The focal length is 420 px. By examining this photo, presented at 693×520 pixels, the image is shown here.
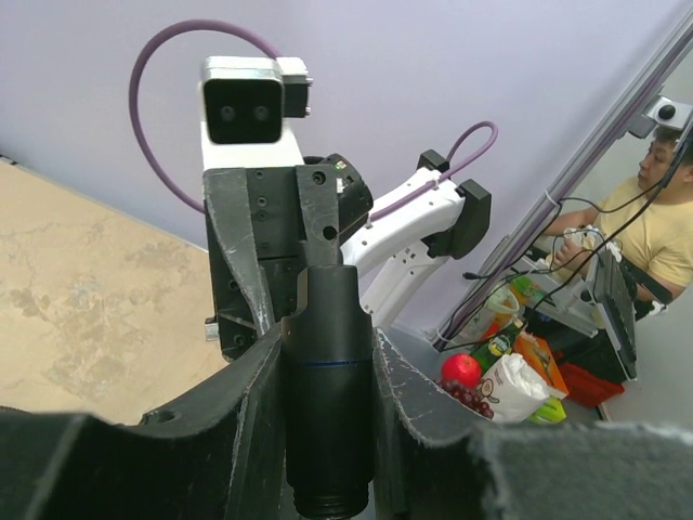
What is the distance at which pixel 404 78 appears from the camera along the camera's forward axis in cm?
71.9

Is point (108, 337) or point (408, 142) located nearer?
point (108, 337)

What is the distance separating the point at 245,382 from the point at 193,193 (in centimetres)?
85.6

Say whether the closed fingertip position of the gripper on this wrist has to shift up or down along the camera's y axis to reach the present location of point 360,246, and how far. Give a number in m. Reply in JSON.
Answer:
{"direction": "up", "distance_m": 0.041}

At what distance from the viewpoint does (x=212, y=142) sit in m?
0.230

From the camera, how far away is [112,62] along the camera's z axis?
75.3 cm

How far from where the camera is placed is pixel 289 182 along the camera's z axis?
0.753ft

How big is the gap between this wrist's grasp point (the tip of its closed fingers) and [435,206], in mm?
323

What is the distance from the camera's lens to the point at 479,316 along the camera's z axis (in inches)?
38.59

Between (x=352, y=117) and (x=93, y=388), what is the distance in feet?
1.928

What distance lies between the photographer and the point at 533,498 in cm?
2.9

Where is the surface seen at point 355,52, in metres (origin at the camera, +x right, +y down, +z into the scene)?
(0.004, -0.354, 0.706)

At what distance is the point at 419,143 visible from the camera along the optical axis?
2.535 ft

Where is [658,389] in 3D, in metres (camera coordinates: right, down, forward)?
(1.714, 0.706, 2.342)

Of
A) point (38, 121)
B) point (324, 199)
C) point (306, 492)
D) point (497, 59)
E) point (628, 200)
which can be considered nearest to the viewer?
point (306, 492)

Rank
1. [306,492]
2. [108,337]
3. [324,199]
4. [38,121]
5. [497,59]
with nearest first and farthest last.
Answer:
[306,492] < [324,199] < [108,337] < [497,59] < [38,121]

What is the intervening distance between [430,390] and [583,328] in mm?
1583

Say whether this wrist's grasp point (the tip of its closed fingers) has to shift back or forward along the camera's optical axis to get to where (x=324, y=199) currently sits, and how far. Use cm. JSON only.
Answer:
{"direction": "forward", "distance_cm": 7.5}

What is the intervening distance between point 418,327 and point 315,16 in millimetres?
675

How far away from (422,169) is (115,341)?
0.509m

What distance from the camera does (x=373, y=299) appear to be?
1.969 feet

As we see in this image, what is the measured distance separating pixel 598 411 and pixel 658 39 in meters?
2.495

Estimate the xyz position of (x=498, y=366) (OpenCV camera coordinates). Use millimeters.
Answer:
(291, 206, 842)

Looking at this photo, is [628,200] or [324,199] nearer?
[324,199]

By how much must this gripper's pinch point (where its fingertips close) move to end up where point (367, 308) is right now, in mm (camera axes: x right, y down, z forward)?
(28, 40, 460)

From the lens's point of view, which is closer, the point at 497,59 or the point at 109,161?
the point at 497,59

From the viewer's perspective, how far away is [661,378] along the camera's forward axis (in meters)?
2.362
